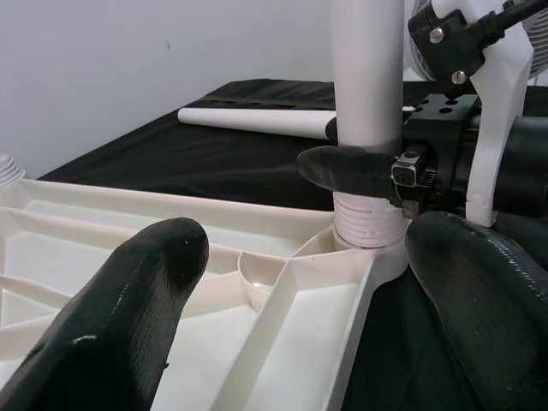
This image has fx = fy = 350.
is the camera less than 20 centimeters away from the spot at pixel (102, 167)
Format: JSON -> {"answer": false}
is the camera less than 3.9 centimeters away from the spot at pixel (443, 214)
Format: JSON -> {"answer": false}
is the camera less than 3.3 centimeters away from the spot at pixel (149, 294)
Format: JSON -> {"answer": false}
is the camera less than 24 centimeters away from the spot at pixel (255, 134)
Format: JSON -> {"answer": false}
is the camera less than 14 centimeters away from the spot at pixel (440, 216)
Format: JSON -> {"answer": true}
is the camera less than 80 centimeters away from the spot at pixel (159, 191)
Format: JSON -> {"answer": true}
